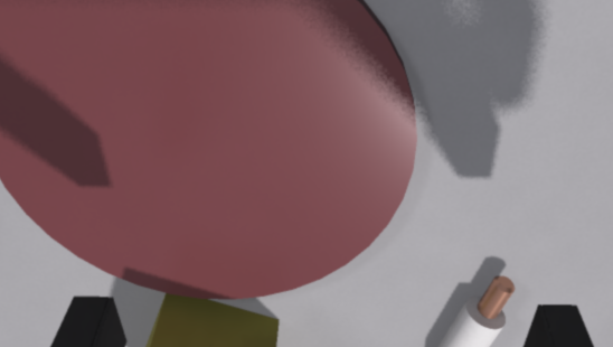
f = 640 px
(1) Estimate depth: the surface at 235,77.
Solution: 12.2 centimetres
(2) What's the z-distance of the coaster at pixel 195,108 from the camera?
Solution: 12.6 centimetres
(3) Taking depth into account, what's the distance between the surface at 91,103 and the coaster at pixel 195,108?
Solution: 2.0 centimetres
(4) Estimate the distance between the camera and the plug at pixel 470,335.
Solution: 15.3 centimetres
